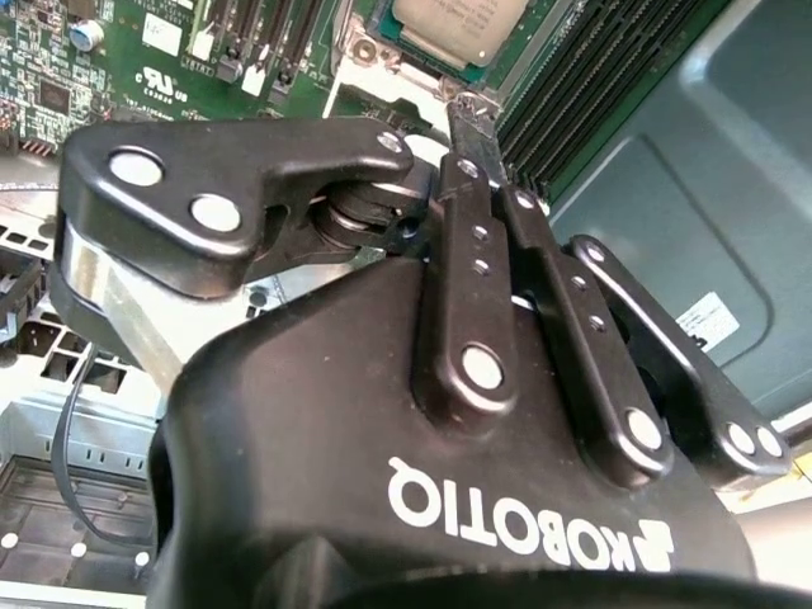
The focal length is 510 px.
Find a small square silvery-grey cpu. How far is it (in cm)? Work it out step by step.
Pixel: (463, 32)
Edges: (401, 34), (509, 34)
Size in the image = 509 - 401 = 108 px
Actual size: about 4.0 cm
Distance from the camera = focal length * actual size / size in the image = 510 * 4.0 / 108 = 18.9 cm
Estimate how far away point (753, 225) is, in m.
0.15
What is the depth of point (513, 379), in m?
0.07
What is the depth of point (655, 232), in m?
0.19
